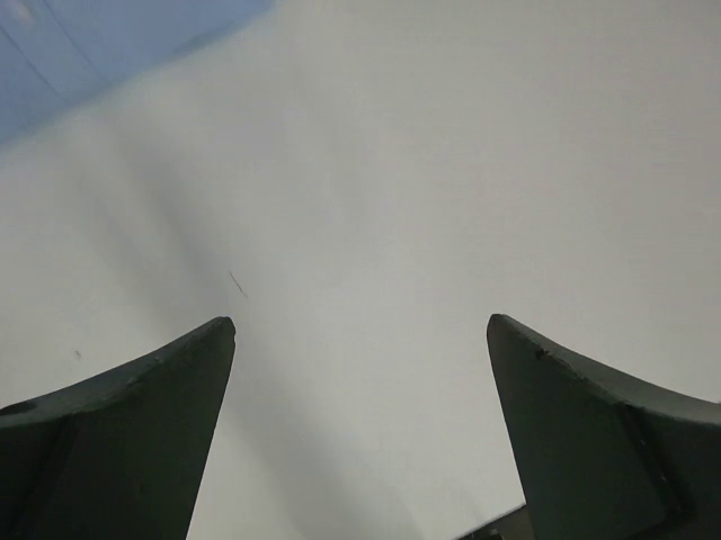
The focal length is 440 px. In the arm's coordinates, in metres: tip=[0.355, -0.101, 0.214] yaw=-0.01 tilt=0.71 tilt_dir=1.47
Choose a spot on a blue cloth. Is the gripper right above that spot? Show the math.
Blue cloth: at (65, 50)
Spot straight below the gripper: (344, 246)
Gap right in the image ≈ -0.186 m
Gap up in the image ≈ 0.138 m
Image right, in the arm's axes = (cos(yaw), sin(yaw)) = (cos(-0.01), sin(-0.01)) = (1.000, -0.010)
Image up, in the arm's axes = (-sin(yaw), cos(yaw)) = (0.010, 1.000)
Move = gap right * image right + gap up * image up = -0.186 * (1.000, -0.010) + 0.138 * (0.010, 1.000) = (-0.185, 0.140) m
New position = tip + move = (0.355, -0.101) + (-0.185, 0.140) = (0.170, 0.039) m
Length of the move = sqrt((-0.185)^2 + 0.140^2) = 0.232 m
Lined up (within 0.02 m)? 0.232 >= 0.02, so no
